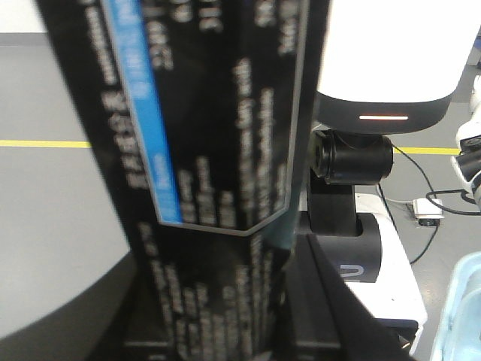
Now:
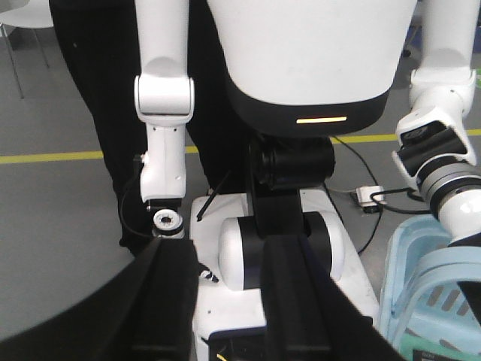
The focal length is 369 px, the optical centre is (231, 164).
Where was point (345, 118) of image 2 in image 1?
[406, 117]
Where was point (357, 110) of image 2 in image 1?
[418, 110]
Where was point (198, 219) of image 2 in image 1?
hidden
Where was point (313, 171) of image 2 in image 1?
[370, 168]
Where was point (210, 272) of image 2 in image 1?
hidden
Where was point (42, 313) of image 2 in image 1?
hidden
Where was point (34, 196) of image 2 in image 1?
hidden
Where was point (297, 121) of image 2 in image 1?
[360, 117]
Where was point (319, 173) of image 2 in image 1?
[376, 171]
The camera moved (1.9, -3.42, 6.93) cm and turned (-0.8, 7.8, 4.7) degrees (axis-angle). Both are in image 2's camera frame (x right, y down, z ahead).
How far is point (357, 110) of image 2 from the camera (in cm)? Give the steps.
Match in image 1: (418, 110)
Lens distortion: small
Corrected for the turn = (418, 110) rotated by (0.8, -7.8, -4.7) degrees = (354, 96)
Shift in y = 96 − 110 = -14 px
Pixels from centre = 96 − 164 = -68 px
Depth = (focal length × move down − pixels from centre × move ahead) ÷ shift = (369 × (-3.42) − (-68) × 6.93) ÷ (-14) = (-1261.98 − (-471.24)) ÷ (-14) = -790.74 ÷ (-14) = 56.5 cm
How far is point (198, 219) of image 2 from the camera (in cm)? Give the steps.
Match in image 1: hidden, so can't triangulate
Depth ≈ 109.1 cm
